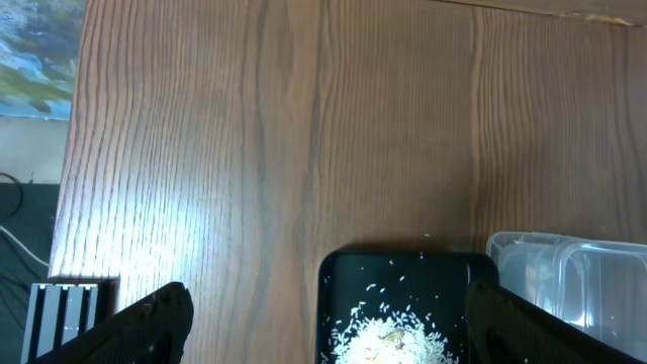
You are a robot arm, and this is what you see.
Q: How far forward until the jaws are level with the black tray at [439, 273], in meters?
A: 0.218 m.
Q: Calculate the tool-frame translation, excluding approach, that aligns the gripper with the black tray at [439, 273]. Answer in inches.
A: 5.1 in right and 7.2 in down.
